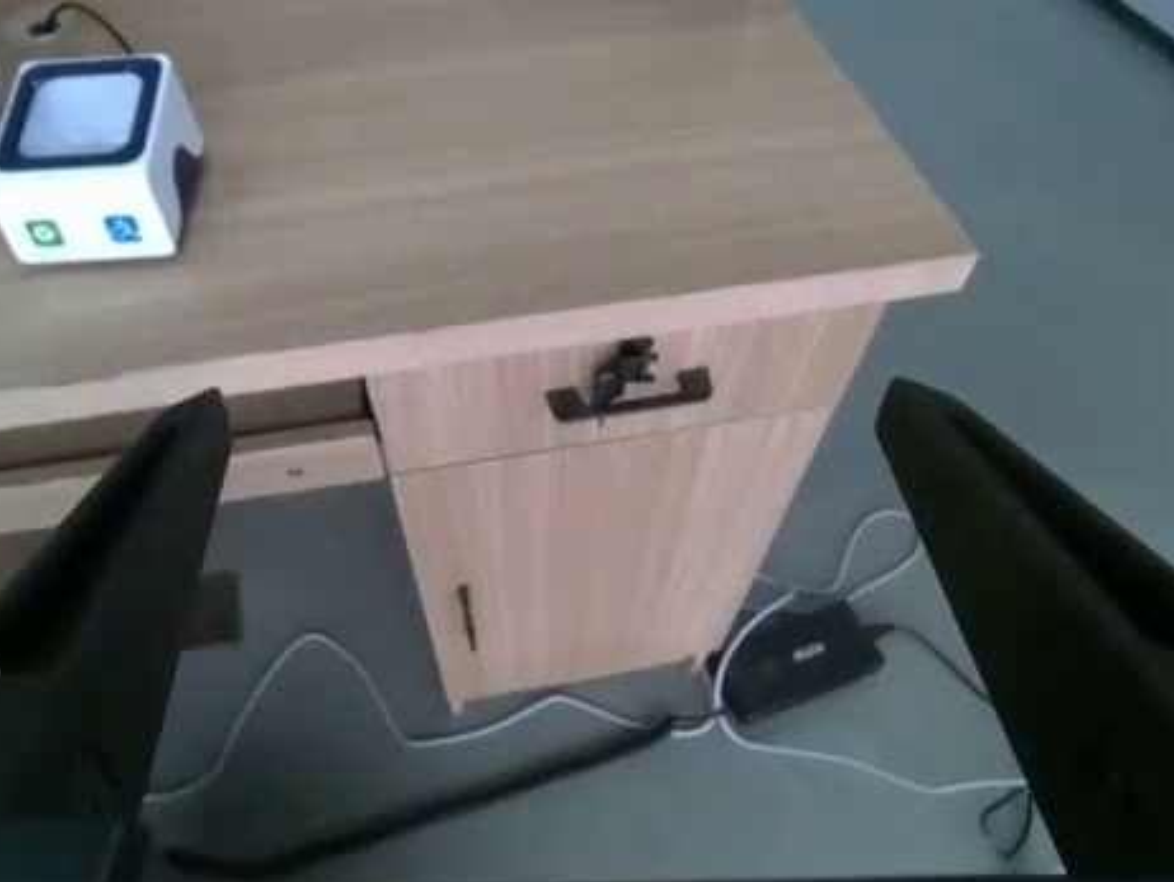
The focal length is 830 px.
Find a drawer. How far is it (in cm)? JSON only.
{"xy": [463, 415], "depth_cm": 54.7}
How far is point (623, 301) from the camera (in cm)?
46.9
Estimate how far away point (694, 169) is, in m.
0.533
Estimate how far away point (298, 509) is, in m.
1.202
